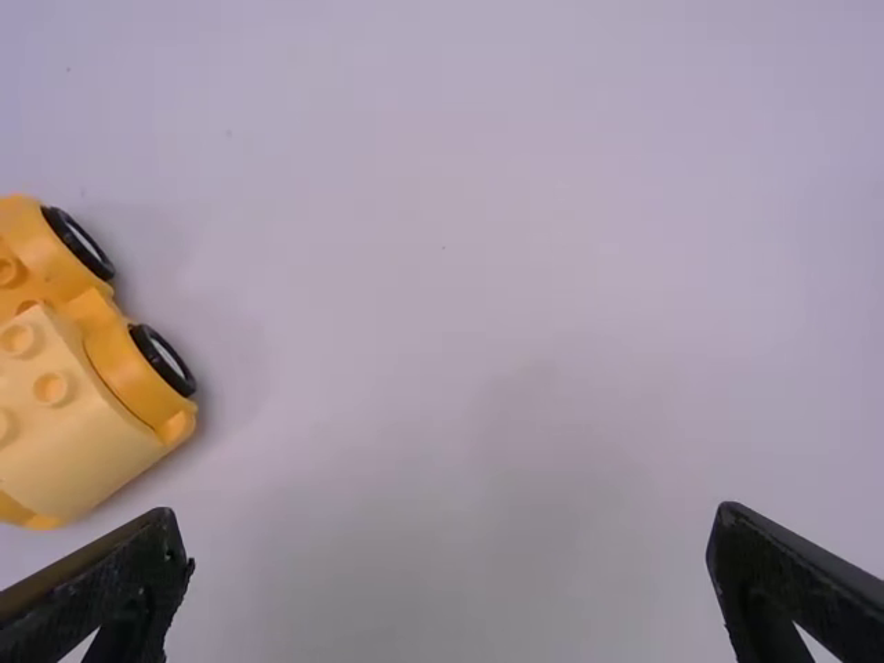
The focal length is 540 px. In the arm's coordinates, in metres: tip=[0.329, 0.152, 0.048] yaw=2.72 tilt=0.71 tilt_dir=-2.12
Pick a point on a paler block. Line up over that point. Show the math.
Paler block: pixel (61, 416)
Where the gripper would land: (419, 509)
Gap right in the picture ≈ -0.095 m
Gap up in the picture ≈ 0.025 m
Picture right, in the arm's axes = (cos(yaw), sin(yaw)) = (cos(2.72), sin(2.72)) = (-0.912, 0.409)
Picture up, in the arm's axes = (-sin(yaw), cos(yaw)) = (-0.409, -0.912)
Move = gap right × picture right + gap up × picture up = -0.095 × (-0.912, 0.409) + 0.025 × (-0.409, -0.912) = (0.076, -0.062) m
Target = tip + move = (0.329, 0.152) + (0.076, -0.062) = (0.405, 0.090) m
Length of the move = √(0.076² + (-0.062)²) = 0.098 m
Lined up already (within 0.02 m)? 0.098 ≥ 0.02, so no
